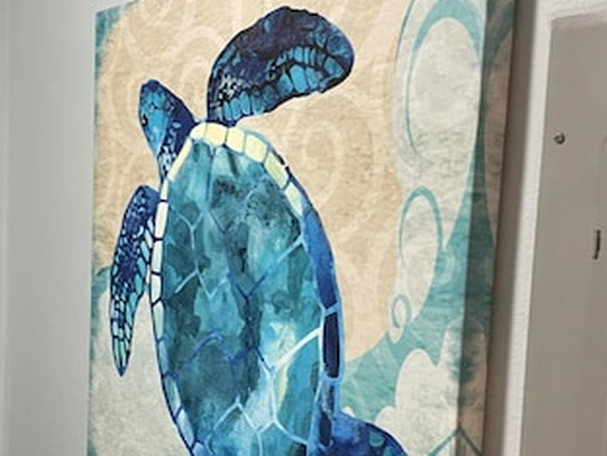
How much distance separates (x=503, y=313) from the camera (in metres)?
0.85

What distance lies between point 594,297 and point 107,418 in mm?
910

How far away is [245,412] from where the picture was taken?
3.68 ft

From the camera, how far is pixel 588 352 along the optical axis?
0.77 meters

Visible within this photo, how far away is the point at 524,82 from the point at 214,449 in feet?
2.03

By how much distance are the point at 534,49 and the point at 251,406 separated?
1.73 feet

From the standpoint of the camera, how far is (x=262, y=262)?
1.11 meters

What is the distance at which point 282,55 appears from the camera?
108 cm

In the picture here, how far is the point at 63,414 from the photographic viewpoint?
1712 mm

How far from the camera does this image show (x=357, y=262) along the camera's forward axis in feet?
3.16

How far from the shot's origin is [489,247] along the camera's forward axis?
848 mm

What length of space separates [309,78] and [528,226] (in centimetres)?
32

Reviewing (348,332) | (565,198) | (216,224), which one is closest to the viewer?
(565,198)

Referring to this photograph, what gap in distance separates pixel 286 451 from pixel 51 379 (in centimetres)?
85

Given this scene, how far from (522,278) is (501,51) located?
198 mm

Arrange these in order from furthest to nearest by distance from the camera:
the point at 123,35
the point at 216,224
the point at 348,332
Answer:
the point at 123,35 → the point at 216,224 → the point at 348,332

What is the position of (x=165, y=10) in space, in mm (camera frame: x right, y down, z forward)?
(-190, -297, 1314)

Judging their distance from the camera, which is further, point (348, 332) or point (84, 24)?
point (84, 24)

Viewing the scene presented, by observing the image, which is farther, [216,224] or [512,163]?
[216,224]

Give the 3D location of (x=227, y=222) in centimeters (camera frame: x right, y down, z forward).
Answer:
(-9, -1, 117)

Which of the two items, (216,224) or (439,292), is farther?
(216,224)

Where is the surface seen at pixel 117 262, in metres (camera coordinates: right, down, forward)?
(-0.29, 0.05, 1.44)

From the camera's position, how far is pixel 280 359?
107 centimetres
